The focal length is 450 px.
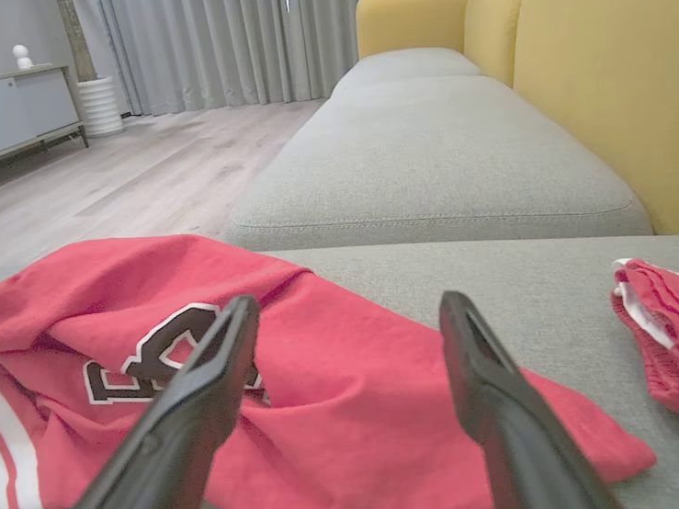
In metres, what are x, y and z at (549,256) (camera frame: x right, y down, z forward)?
(0.167, 0.002, 0.358)

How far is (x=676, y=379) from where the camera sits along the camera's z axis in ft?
0.622

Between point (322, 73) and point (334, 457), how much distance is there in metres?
3.651

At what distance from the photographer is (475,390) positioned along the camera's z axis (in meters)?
0.080

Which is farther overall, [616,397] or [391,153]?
[391,153]

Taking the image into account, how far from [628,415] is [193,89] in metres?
3.990

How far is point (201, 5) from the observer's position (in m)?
3.413

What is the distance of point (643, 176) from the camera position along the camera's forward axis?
583 millimetres

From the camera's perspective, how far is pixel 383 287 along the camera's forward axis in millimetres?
324

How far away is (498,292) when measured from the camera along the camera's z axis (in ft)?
0.998

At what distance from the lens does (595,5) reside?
2.539 feet

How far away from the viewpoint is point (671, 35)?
53.4 centimetres

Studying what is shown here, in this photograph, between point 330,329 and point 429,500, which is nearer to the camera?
point 429,500

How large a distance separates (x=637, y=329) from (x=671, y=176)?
1.335 feet

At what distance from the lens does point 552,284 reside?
31.2cm

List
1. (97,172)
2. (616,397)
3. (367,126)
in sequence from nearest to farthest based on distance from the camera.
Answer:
(616,397)
(367,126)
(97,172)

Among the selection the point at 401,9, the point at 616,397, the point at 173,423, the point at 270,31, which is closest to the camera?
the point at 173,423

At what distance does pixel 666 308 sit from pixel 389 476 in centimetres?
14.9

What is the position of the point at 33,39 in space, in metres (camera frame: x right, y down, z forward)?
(-1.917, -1.346, 2.839)

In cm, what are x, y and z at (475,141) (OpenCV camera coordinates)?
(20.7, -17.1, 69.2)

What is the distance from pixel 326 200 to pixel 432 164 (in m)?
0.157

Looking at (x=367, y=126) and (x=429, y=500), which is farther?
(x=367, y=126)

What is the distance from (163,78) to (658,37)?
12.423 ft
